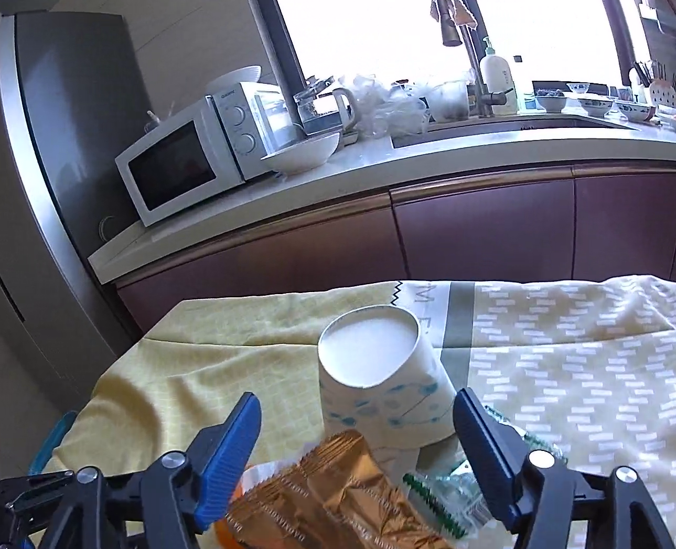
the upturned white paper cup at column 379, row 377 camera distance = 13.2cm
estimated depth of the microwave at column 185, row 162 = 72.9cm
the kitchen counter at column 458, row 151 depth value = 46.5cm
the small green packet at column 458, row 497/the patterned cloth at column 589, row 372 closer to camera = The small green packet
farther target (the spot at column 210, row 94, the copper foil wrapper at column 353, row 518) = The spot at column 210, row 94
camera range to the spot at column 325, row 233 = 56.6cm
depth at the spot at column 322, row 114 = 93.7cm
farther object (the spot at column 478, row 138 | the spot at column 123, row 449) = The spot at column 478, row 138
